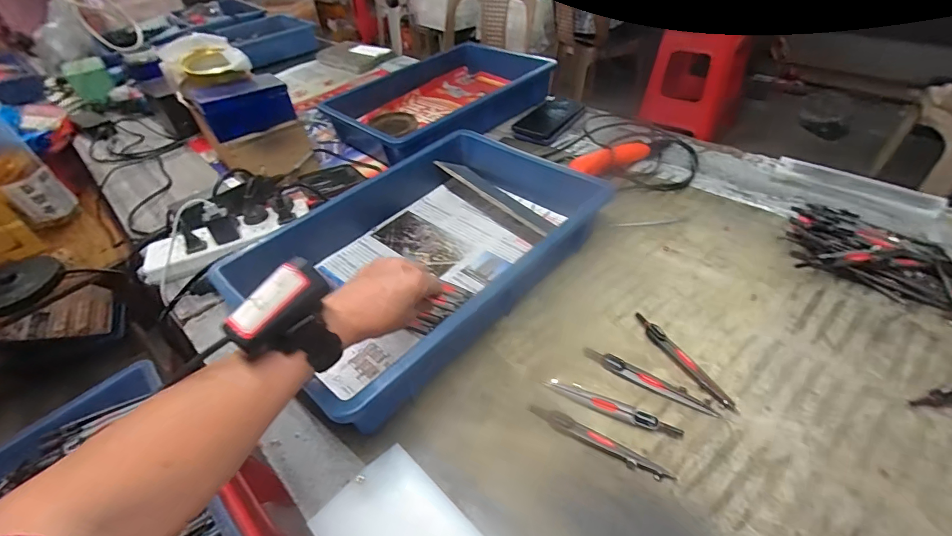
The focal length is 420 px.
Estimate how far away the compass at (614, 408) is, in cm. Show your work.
Opposite edges: (546, 382), (683, 436)
Real size: about 14.2 cm
Apparent size = sqrt((683 - 546)^2 + (436 - 382)^2) = 147 px
Distance from the camera = focal length * real size / apparent size = 420 * 14.2 / 147 = 40.6 cm
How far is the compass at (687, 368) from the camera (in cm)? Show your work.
Opposite edges: (635, 312), (737, 413)
Real size: about 14.9 cm
Apparent size = sqrt((737 - 635)^2 + (413 - 312)^2) = 144 px
Distance from the camera = focal length * real size / apparent size = 420 * 14.9 / 144 = 43.5 cm
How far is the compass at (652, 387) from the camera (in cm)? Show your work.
Opposite edges: (584, 351), (720, 414)
Real size: about 15.0 cm
Apparent size = sqrt((720 - 584)^2 + (414 - 351)^2) = 150 px
Distance from the camera = focal length * real size / apparent size = 420 * 15.0 / 150 = 42.0 cm
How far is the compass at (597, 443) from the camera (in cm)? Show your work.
Opposite edges: (530, 406), (674, 480)
Real size: about 14.6 cm
Apparent size = sqrt((674 - 530)^2 + (480 - 406)^2) = 162 px
Distance from the camera = focal length * real size / apparent size = 420 * 14.6 / 162 = 37.9 cm
